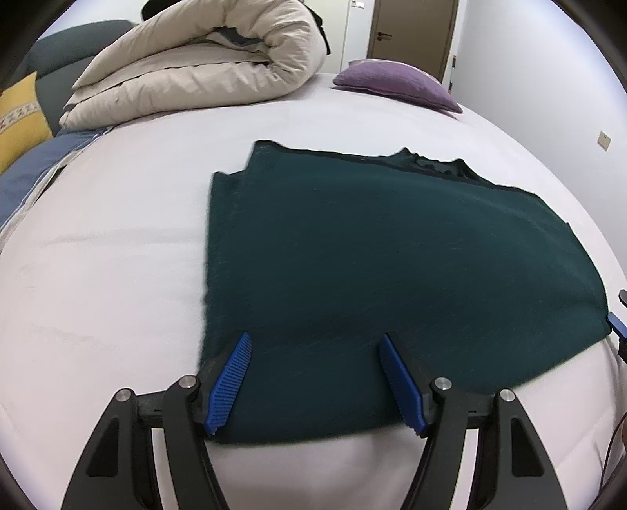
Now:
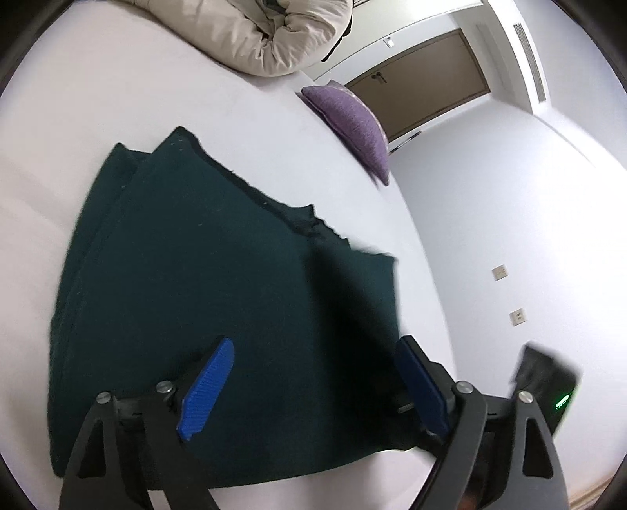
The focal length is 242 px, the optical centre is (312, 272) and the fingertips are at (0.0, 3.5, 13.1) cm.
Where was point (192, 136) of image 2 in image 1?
[271, 142]
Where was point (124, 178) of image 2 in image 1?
[231, 188]
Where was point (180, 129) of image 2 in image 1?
[259, 142]
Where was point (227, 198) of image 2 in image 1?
[327, 166]
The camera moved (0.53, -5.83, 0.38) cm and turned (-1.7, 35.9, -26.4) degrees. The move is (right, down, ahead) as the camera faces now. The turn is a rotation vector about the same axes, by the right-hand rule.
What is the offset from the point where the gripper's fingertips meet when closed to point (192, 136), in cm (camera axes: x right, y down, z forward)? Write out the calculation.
In image 1: (271, 142)
Lens distortion: too large to triangulate
Depth ≈ 16.4 cm
Right of the camera ≈ -10.3 cm
Down from the camera ≈ -11.7 cm
Offset = (right, down, depth) - fingertips = (-10.3, -11.7, 16.4) - (0.0, 3.5, 13.1) = (-10.3, -15.2, 3.3) cm
Between the fingers? no
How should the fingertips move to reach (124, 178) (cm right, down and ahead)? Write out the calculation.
In image 1: (231, 188)
Lens distortion: too large to triangulate
Depth ≈ 11.9 cm
Right of the camera ≈ -13.0 cm
Down from the camera ≈ -6.5 cm
Offset = (right, down, depth) - fingertips = (-13.0, -6.5, 11.9) - (0.0, 3.5, 13.1) = (-13.0, -10.0, -1.2) cm
Between the fingers? no
